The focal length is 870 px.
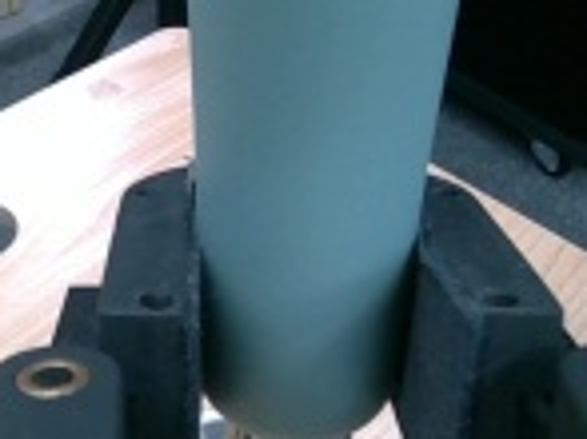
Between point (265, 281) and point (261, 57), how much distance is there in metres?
0.02

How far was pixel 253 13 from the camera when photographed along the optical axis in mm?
71

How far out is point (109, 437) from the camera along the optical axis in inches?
2.48

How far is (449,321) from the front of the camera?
0.08 metres

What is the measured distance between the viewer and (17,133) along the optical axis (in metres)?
0.56

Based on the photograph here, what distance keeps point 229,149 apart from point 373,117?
0.044 ft

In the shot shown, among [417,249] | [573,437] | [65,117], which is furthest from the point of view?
[65,117]

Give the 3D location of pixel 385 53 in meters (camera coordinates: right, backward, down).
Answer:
(0.007, -0.073, -0.014)

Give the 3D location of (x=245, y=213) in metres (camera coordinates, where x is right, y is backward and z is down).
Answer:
(-0.005, -0.083, -0.001)

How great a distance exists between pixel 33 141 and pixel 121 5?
3.046 ft

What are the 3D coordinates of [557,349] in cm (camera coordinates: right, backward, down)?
(2.3, -8.0, 1.1)

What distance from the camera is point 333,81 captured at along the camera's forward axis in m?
0.07

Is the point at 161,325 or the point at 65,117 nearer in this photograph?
the point at 161,325

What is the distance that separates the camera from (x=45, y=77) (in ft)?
5.08

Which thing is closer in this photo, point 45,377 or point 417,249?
point 45,377

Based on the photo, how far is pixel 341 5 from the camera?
2.72 inches

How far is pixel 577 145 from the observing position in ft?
4.63

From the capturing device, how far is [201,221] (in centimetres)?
8.9

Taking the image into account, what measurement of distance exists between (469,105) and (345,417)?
61.28 inches

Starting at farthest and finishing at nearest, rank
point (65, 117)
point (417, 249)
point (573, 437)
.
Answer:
point (65, 117) > point (417, 249) > point (573, 437)

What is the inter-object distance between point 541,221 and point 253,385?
1.38 metres
